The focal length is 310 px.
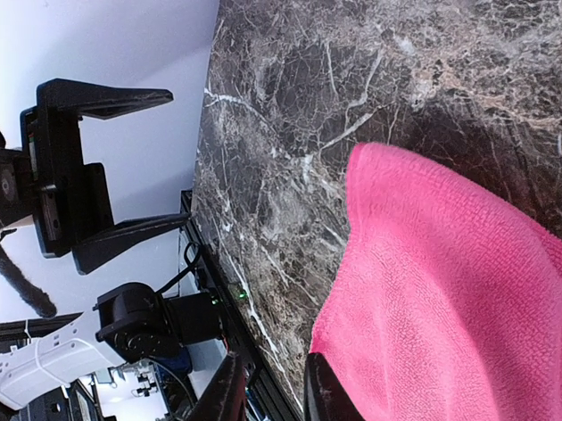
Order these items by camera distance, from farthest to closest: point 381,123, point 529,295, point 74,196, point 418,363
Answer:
point 74,196 → point 381,123 → point 418,363 → point 529,295

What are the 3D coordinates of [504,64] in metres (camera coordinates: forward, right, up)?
(0.085, 0.085, 0.055)

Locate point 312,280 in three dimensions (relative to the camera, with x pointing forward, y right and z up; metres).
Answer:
(0.209, 0.022, -0.049)

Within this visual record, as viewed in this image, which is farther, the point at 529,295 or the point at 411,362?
the point at 411,362

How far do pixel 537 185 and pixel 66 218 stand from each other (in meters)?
0.253

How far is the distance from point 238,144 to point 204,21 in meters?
0.195

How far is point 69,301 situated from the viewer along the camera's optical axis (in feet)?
1.756

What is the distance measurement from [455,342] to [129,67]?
1.388ft

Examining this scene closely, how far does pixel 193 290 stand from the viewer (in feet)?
1.598

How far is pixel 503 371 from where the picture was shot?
0.073 m

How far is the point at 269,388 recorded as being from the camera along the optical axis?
293mm

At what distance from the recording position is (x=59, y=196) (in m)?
0.165

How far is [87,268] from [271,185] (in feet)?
0.492

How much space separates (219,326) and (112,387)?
150.74 inches

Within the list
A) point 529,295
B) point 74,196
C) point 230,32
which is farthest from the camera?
point 230,32

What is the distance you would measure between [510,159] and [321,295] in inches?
5.80

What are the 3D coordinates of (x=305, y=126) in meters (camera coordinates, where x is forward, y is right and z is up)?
(0.197, 0.016, 0.056)

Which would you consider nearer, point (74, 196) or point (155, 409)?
point (74, 196)

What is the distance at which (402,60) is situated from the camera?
4.95 inches

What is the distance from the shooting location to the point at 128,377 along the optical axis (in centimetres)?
273.5

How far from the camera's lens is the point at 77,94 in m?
0.146

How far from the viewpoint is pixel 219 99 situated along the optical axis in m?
0.314
